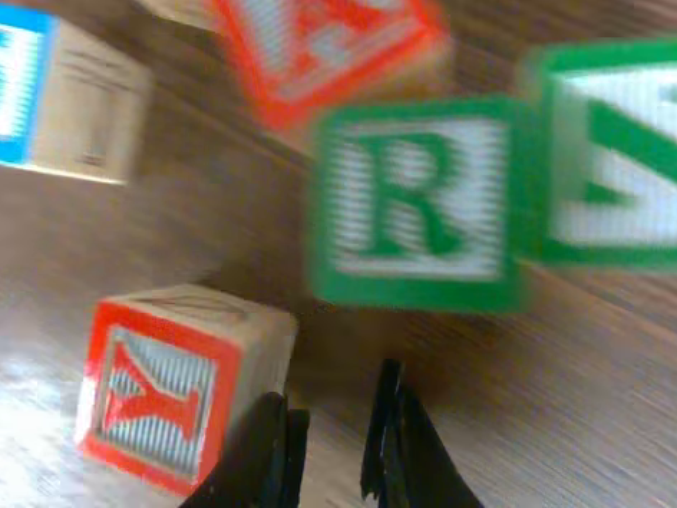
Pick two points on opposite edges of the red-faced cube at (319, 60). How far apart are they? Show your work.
Real size: about 3.3 cm
Opposite edges: (234, 60), (446, 60)
Size in pixels = 446 - 234 = 212 px
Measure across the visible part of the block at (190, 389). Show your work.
Real size: about 3.1 cm
Opposite edges: (87, 366), (252, 404)
Size in pixels = sqrt((252 - 87)^2 + (404 - 366)^2) = 169 px
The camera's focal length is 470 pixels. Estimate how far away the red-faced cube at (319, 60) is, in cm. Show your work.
Distance from the camera = focal length * real size / size in pixels = 470 * 3.3 / 212 = 7.3 cm
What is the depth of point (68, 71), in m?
0.091
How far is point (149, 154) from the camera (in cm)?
11.4
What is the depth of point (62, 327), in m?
0.124
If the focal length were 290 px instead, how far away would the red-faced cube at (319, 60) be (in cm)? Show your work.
Distance from the camera = focal length * real size / size in pixels = 290 * 3.3 / 212 = 4.5 cm
